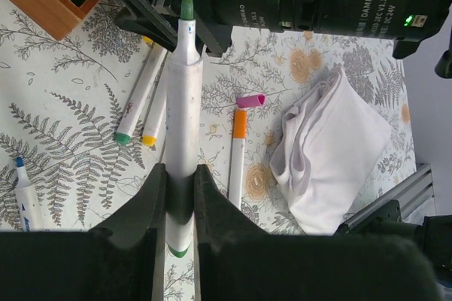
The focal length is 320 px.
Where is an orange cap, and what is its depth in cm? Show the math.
Location: (241, 114)
Opposite edges: (239, 137), (241, 109)
Apparent size = √((241 - 239)² + (137 - 109)²) = 28 px
Actual size ≈ 3.1 cm
Distance from the camera = focal length × actual size / apparent size = 320 × 3.1 / 28 = 35.4 cm
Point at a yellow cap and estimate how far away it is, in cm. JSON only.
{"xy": [148, 140], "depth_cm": 27.5}
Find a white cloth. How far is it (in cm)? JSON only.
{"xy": [336, 132], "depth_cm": 42.5}
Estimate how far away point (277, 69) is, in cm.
40.2
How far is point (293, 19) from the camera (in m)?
0.165
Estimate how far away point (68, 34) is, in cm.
24.8
